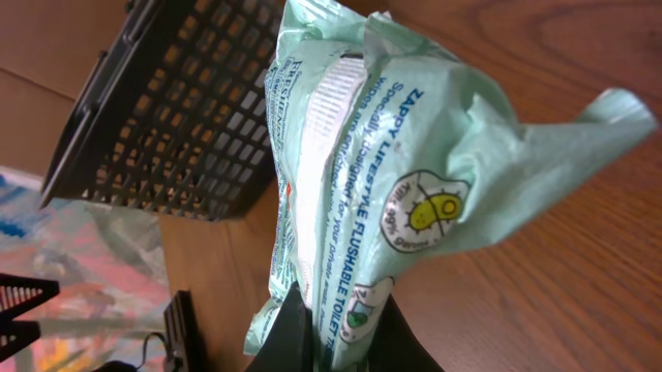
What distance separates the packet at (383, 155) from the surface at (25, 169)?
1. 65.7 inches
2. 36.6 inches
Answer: 2. 36.6 inches
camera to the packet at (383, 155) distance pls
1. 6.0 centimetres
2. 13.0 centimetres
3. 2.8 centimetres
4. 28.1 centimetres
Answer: 1. 6.0 centimetres
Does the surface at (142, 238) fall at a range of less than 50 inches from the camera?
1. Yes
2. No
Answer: 1. Yes
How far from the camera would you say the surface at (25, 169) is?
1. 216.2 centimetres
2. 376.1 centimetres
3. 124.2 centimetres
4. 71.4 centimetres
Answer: 4. 71.4 centimetres
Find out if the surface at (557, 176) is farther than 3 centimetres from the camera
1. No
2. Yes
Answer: 2. Yes
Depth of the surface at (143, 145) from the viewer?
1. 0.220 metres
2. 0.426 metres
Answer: 2. 0.426 metres
